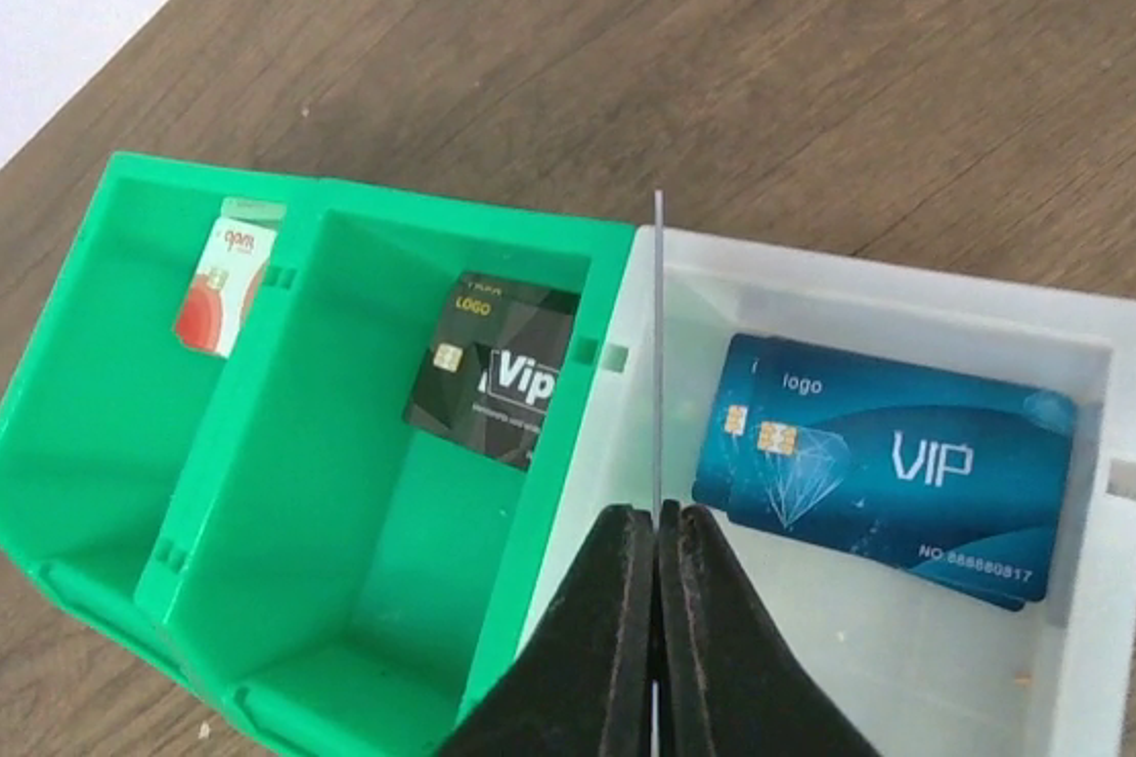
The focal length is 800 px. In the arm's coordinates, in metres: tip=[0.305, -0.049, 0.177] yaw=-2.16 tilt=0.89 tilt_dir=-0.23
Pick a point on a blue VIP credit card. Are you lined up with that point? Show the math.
Blue VIP credit card: at (918, 469)
Spot straight below the gripper: (655, 554)
Gap right in the image ≈ 0.018 m
Gap up in the image ≈ 0.025 m
Image right, in the arm's axes = (cos(yaw), sin(yaw)) = (cos(-2.16), sin(-2.16)) = (-0.556, -0.831)
Image up, in the arm's axes = (-sin(yaw), cos(yaw)) = (0.831, -0.556)
Move = gap right × image right + gap up × image up = 0.018 × (-0.556, -0.831) + 0.025 × (0.831, -0.556) = (0.011, -0.029) m
New position = tip + move = (0.305, -0.049) + (0.011, -0.029) = (0.316, -0.078) m
Distance to move = √(0.011² + (-0.029)²) = 0.031 m
Lined up (within 0.02 m)? 0.031 ≥ 0.02, so no
